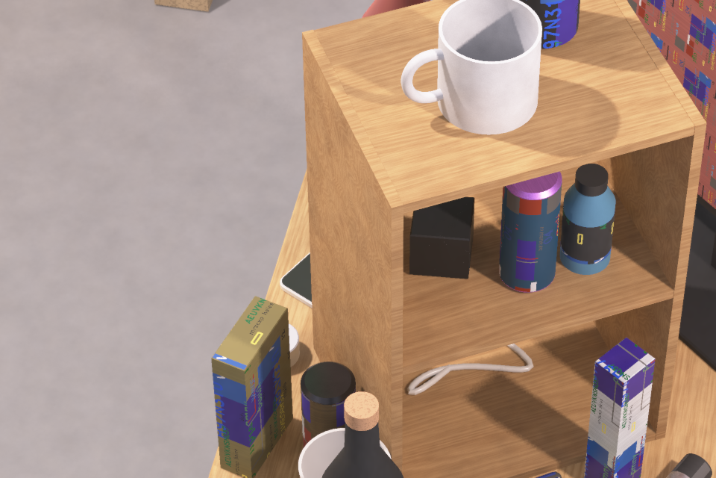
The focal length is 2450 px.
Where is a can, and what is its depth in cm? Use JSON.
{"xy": [530, 232], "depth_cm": 223.0}
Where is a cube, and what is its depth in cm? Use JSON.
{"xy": [442, 239], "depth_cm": 227.0}
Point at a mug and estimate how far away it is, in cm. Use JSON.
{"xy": [480, 83], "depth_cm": 208.8}
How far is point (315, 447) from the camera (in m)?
2.337
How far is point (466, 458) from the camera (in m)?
2.436
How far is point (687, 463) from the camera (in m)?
2.402
